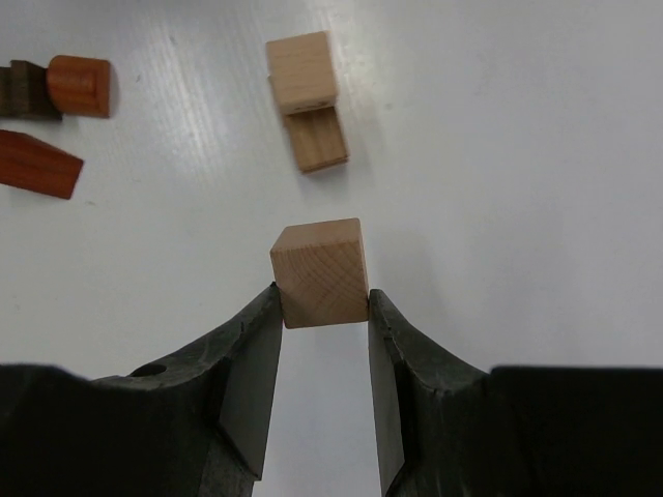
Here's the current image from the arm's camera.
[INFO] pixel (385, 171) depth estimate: 27 centimeters
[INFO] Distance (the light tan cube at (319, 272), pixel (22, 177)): 23 centimeters
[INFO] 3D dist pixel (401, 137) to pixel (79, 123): 21 centimeters
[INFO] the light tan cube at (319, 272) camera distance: 14 centimeters
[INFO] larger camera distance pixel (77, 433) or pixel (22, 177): pixel (22, 177)
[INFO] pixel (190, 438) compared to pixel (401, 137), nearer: pixel (190, 438)
